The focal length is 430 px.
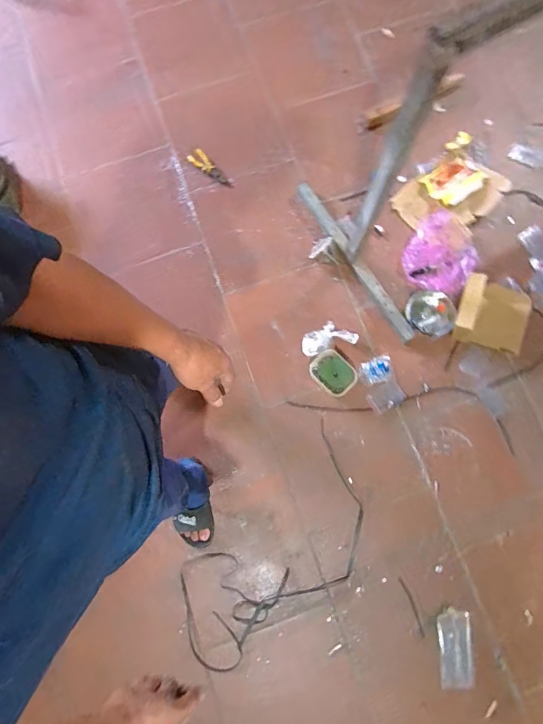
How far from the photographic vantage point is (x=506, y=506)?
53.83 inches

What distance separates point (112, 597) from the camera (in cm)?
123.9

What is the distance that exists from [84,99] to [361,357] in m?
1.349

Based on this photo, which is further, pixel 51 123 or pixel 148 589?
pixel 51 123

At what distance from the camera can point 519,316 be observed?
1336 mm

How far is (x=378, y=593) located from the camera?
123.8cm

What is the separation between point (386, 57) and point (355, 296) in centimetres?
88.7

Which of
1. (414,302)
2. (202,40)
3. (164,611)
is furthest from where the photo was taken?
(202,40)

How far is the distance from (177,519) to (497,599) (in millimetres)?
1014

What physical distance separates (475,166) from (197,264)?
1.015 m

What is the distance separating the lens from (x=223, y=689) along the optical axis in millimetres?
1344

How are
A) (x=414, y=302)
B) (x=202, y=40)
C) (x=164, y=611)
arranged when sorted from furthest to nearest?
(x=202, y=40)
(x=414, y=302)
(x=164, y=611)

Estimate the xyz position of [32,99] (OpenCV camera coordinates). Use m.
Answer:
(-0.866, -0.952, 1.557)

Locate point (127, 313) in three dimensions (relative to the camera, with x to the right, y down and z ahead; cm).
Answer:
(-15.3, -5.2, 45.8)

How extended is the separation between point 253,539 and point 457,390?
30.72 inches

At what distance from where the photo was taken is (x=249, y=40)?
1598 mm

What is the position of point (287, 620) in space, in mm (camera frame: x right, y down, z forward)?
(46, 754, 1251)

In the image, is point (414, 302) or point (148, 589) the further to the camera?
point (414, 302)

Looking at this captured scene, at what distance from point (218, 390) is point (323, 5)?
5.604 ft

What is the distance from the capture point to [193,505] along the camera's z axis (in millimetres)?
1208

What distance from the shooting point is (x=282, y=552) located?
1.282 meters

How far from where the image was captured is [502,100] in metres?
1.657
